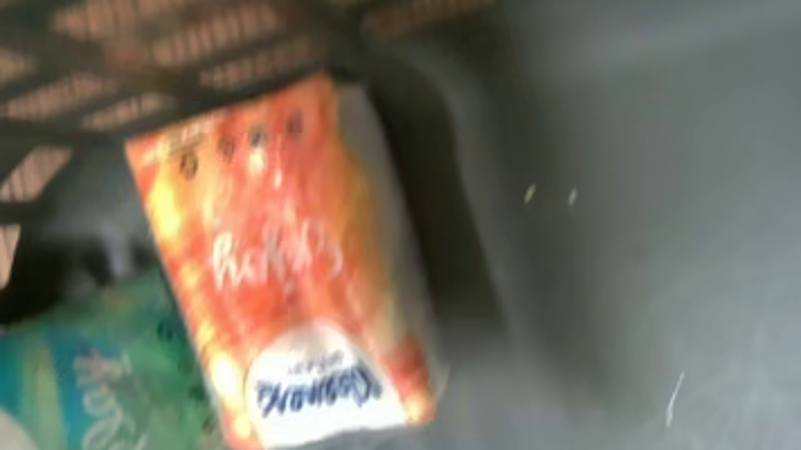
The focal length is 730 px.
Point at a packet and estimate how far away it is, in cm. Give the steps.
Location: (264, 178)
Edge pixels: (241, 106), (349, 431)
Apparent span = √((349 - 241)² + (431 - 106)²) = 342 px
True span ≈ 7.2 cm
Depth = focal length × true span / apparent span = 730 × 7.2 / 342 = 15.4 cm
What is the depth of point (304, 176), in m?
0.148
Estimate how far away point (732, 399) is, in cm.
15.9
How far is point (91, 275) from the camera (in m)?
0.195
